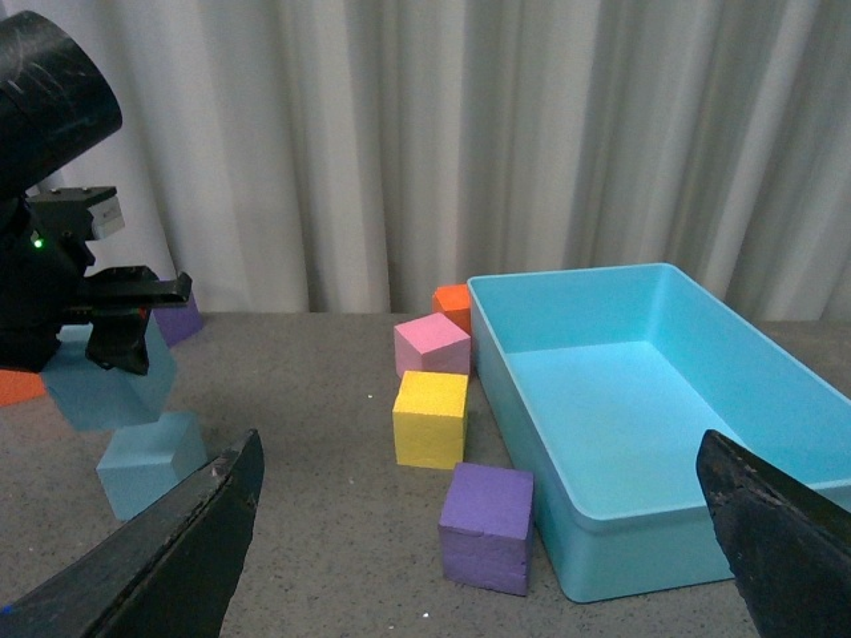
[request] quick check: the light-blue foam cube located at (x=149, y=457) left or right of the tool tip
[A] left
[B] right
[reply] A
[request] How far past the fingertips, in the pointing direction, is the light-blue foam cube located at (x=149, y=457)?
[A] 21cm
[B] 38cm
[reply] A
